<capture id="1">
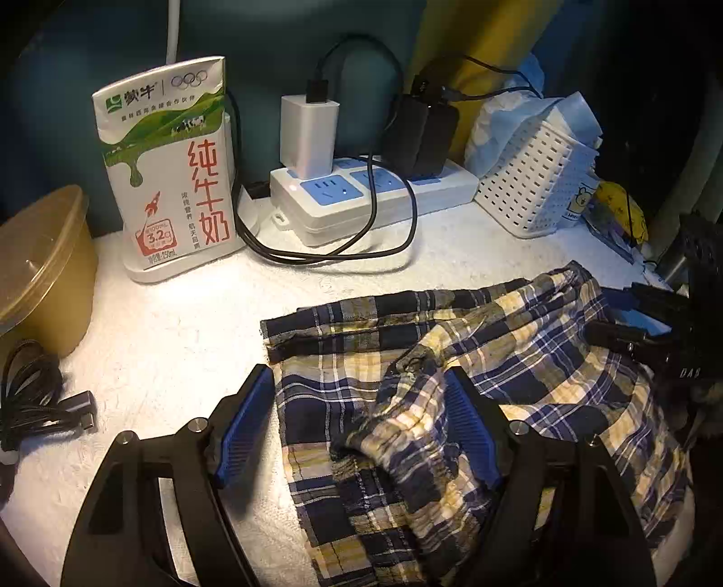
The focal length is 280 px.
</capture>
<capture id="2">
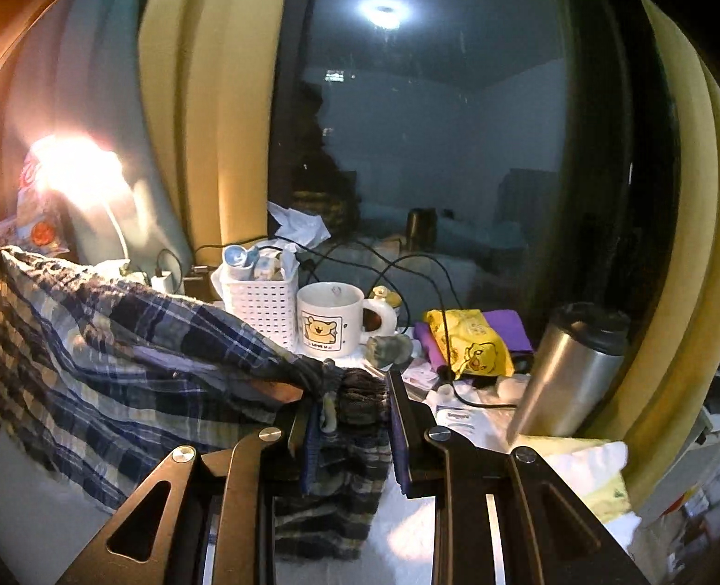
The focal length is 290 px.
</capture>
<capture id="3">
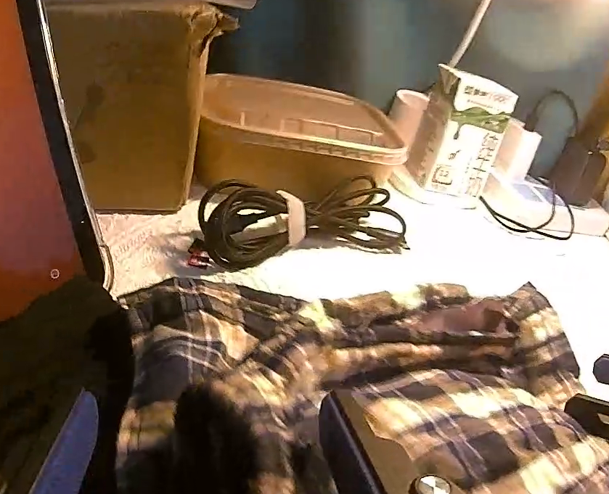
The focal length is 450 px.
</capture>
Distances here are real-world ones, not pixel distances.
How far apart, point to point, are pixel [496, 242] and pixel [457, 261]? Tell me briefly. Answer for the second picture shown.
Around 10.0 cm, point to point.
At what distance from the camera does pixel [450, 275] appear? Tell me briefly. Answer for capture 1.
Close to 17.9 cm.
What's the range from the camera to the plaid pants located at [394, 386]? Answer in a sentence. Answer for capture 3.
It's 14.9 cm away.
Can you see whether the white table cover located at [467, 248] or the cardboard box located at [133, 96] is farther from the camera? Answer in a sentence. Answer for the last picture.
The white table cover is farther.
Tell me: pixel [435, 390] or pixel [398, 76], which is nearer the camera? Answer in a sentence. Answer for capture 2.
Pixel [435, 390] is closest.
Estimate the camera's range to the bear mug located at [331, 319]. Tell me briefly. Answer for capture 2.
Roughly 37.5 cm.
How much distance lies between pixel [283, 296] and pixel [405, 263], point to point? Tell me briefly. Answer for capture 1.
Estimated: 8.1 cm.
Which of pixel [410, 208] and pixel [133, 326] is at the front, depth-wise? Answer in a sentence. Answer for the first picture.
Pixel [133, 326] is closest.
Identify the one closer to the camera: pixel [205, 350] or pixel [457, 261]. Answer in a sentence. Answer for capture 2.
Pretty sure it's pixel [205, 350].
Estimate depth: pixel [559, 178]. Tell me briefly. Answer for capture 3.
Maybe 43.3 cm.
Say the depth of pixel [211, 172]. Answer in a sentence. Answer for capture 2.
I'd estimate 35.4 cm.
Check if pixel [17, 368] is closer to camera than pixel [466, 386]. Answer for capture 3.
Yes
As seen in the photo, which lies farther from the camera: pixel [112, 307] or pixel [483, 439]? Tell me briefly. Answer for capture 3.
Pixel [112, 307], I'd say.
